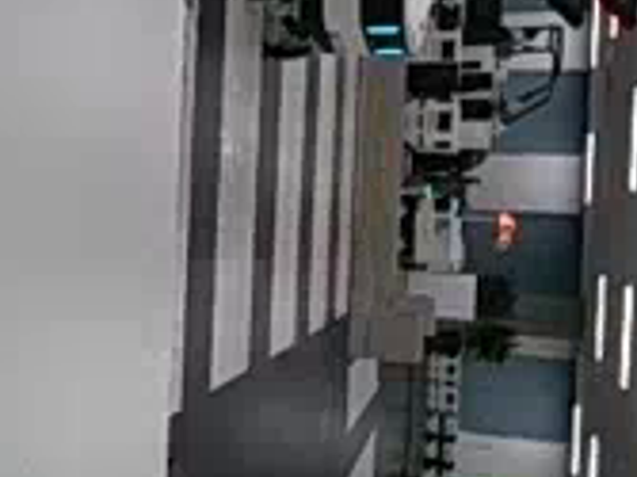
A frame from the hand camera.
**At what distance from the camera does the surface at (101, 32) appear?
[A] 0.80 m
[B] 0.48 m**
B

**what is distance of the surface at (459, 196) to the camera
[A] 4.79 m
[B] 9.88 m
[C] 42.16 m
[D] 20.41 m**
B

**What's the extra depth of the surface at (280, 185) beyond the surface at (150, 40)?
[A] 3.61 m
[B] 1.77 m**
A

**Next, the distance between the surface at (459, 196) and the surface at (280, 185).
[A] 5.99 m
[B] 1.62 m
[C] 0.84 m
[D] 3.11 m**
A

